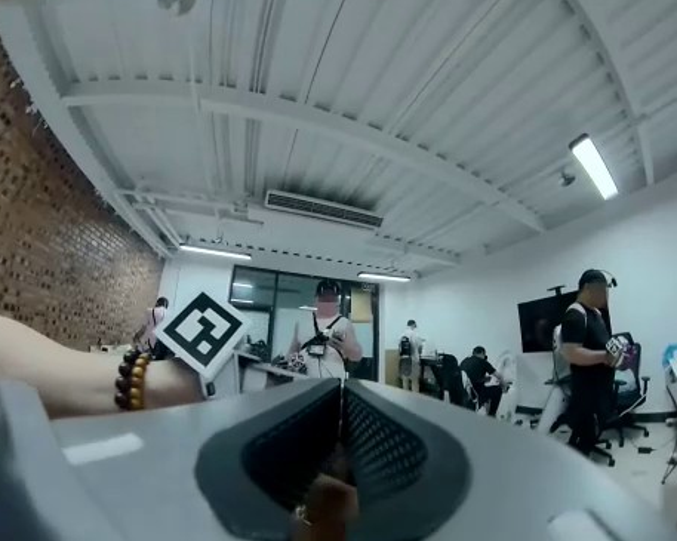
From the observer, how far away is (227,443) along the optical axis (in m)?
0.052

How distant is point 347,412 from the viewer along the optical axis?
0.328 ft

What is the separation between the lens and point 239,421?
64mm

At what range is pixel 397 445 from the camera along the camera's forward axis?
67 mm

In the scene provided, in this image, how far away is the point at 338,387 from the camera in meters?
0.100

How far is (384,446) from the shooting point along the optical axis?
0.240 ft

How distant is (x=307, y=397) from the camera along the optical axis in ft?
0.282

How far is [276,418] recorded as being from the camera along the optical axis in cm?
6.9

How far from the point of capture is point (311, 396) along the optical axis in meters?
0.088
